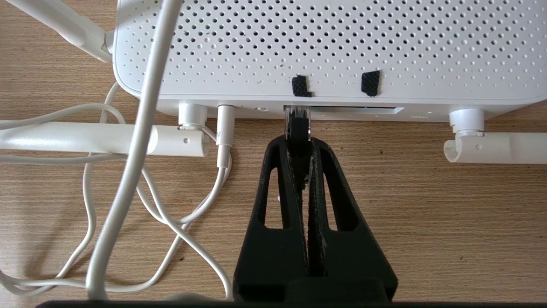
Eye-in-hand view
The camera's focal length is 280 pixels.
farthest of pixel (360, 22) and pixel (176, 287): pixel (176, 287)
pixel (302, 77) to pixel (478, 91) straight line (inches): 3.0
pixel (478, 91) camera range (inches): 4.6
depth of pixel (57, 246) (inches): 6.0
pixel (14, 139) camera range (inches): 5.3
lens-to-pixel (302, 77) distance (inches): 4.8
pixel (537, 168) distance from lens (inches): 5.7
